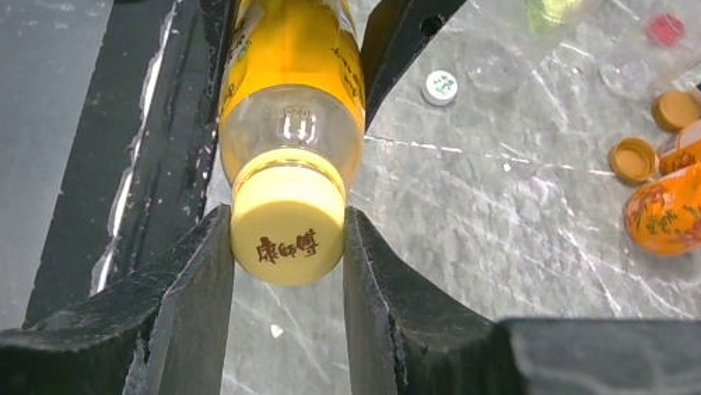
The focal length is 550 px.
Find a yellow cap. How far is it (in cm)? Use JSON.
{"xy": [288, 195], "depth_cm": 13.1}
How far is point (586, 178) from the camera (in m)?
0.488
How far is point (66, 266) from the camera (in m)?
0.427
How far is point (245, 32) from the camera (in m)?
0.205
